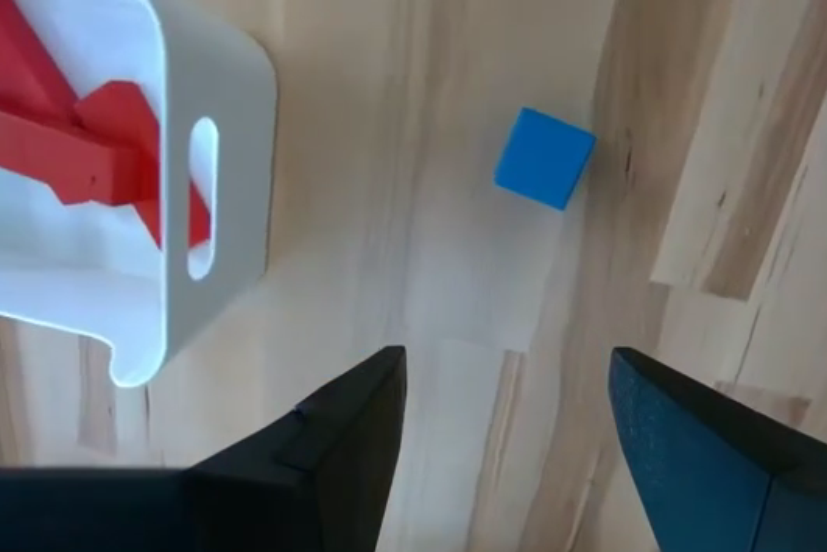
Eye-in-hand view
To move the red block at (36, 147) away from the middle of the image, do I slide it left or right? Left
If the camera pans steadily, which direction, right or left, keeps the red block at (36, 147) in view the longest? Left
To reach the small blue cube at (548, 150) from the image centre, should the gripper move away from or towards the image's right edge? Towards
